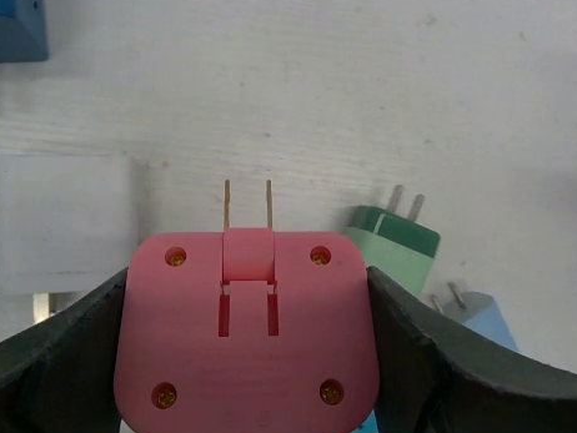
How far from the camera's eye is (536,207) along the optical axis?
11.23 inches

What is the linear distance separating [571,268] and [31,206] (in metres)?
0.291

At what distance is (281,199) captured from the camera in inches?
9.69

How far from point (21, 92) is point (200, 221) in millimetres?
100

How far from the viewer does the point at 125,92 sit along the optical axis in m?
0.226

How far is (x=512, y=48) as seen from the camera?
27.8 centimetres

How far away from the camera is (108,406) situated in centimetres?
11.2

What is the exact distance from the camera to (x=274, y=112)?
0.800 feet

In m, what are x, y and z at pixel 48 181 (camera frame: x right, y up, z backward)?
(-0.095, 0.014, -0.190)

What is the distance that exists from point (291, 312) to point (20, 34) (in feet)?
0.491

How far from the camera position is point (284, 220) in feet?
0.810

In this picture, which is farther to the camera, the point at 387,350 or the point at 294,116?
the point at 294,116

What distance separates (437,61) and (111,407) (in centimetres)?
23.5

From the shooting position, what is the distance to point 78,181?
0.634 ft

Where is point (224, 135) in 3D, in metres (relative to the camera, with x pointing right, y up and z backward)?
(-0.032, 0.040, -0.238)

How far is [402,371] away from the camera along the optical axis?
10.1cm

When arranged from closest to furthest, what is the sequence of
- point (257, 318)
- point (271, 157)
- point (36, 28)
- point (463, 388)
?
1. point (463, 388)
2. point (257, 318)
3. point (36, 28)
4. point (271, 157)

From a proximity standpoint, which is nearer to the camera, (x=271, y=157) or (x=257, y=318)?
(x=257, y=318)

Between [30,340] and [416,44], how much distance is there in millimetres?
239

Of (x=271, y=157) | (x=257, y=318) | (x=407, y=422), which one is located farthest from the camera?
(x=271, y=157)

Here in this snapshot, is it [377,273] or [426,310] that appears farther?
[377,273]

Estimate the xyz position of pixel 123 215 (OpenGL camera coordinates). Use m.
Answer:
(-0.068, 0.001, -0.200)

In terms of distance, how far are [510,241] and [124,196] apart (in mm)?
212
